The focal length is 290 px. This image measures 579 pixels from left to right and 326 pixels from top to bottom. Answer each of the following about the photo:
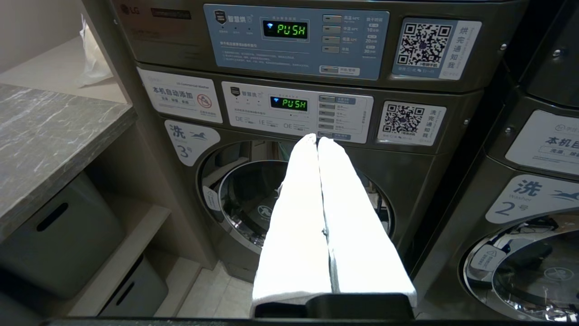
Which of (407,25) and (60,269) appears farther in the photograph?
(60,269)

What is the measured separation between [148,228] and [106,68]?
0.515 m

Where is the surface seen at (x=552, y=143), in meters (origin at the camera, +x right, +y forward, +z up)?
(0.422, 0.469, 0.037)

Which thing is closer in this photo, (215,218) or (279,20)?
(279,20)

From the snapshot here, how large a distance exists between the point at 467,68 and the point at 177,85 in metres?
0.518

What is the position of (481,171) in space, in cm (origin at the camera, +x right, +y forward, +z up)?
(37.7, 57.6, -1.0)

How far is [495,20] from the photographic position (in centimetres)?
38.3

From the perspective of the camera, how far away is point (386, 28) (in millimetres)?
416

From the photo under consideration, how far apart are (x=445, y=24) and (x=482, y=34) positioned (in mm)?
51

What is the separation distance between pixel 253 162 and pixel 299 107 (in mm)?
229

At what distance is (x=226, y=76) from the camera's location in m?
0.545

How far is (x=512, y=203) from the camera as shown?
0.578m

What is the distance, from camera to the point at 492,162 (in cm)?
54.7

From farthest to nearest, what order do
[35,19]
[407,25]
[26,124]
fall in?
[35,19] → [26,124] → [407,25]

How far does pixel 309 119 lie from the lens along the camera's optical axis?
1.852ft

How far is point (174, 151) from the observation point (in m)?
0.799

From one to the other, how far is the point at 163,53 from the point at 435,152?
54.4 cm

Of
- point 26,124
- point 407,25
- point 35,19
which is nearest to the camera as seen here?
point 407,25

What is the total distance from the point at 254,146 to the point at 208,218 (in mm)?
426

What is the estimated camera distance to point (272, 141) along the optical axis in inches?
24.88

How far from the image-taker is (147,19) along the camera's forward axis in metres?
0.509

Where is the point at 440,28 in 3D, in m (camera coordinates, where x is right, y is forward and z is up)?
(0.207, 0.403, 0.189)

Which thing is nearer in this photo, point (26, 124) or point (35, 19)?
point (26, 124)
